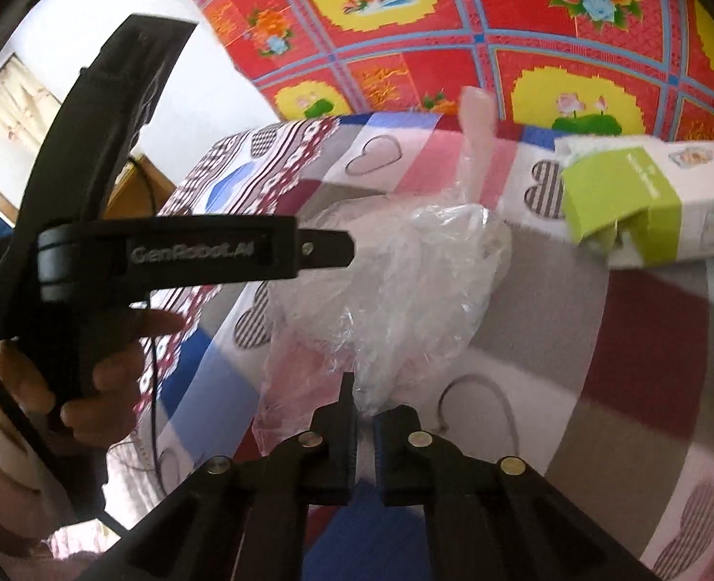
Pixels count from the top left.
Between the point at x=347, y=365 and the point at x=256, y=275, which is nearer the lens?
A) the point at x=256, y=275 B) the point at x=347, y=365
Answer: A
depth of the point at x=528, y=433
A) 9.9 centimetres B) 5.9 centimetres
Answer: A
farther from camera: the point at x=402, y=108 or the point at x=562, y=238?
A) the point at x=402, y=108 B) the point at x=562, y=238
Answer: A
